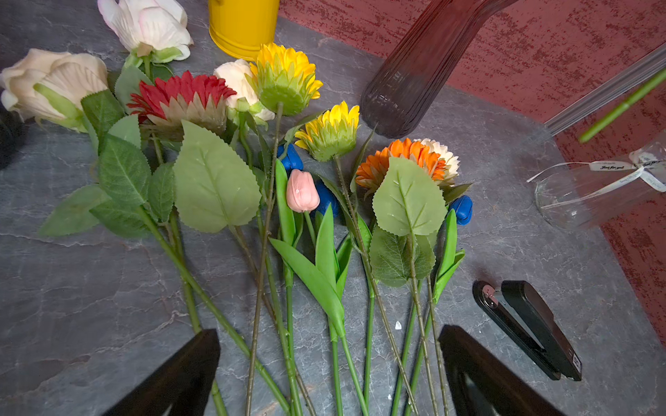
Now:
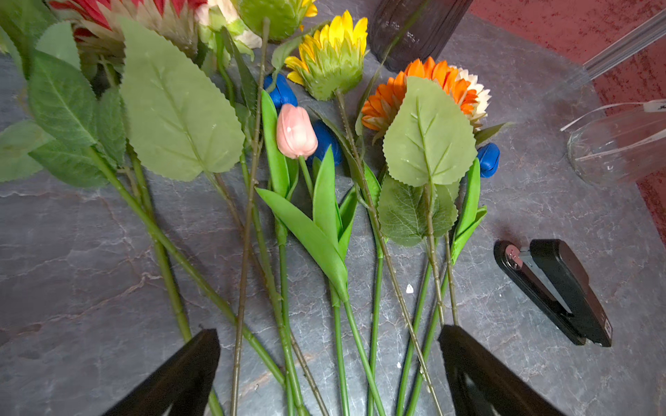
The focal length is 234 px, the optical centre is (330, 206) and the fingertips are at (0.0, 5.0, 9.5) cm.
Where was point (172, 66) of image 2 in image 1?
[213, 149]
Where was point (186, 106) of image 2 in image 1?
[219, 176]
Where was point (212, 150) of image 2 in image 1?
[236, 208]
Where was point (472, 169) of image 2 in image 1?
[449, 219]
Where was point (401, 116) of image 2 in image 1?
[385, 182]
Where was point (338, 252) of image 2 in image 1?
[336, 292]
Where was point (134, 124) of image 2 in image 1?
[179, 191]
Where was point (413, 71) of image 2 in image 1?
[395, 148]
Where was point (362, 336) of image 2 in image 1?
[357, 369]
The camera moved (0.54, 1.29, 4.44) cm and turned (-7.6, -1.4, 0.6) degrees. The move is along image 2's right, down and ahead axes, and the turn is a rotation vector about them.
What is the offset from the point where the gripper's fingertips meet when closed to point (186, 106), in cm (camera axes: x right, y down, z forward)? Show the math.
In image 1: (219, 176)
Lens distortion: small, but non-square pixels can throw off triangulation
Depth ≈ 16.1 cm
Right of the camera ≈ -9.9 cm
Down from the camera ≈ -6.4 cm
From the fingertips = (right, down, depth) − fingertips = (-9.9, -6.4, 16.1) − (0.0, 5.0, 9.5) = (-9.9, -11.4, 6.6) cm
If I closed now, would that point be between the fingertips? no
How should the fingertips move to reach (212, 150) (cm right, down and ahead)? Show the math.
In image 1: (236, 208)
Lens distortion: small
Corrected for the turn = (236, 208) rotated by (7.6, 1.4, -0.6) degrees = (242, 178)
Parallax in x = 242 − 212 = 30 px
Pixels from centre = 242 − 330 = -88 px
Depth = (focal length × move right − pixels from centre × move ahead) ÷ parallax = (234 × 0.54 − (-88) × 4.44) ÷ 30 = (126.36 − (-390.72)) ÷ 30 = 517.08 ÷ 30 = 17.2 cm
Right of the camera ≈ -8.6 cm
Down from the camera ≈ -3.8 cm
From the fingertips = (right, down, depth) − fingertips = (-8.6, -3.8, 17.2) − (0.0, 5.0, 9.5) = (-8.6, -8.8, 7.7) cm
If I closed now, would that point be between the fingertips? no
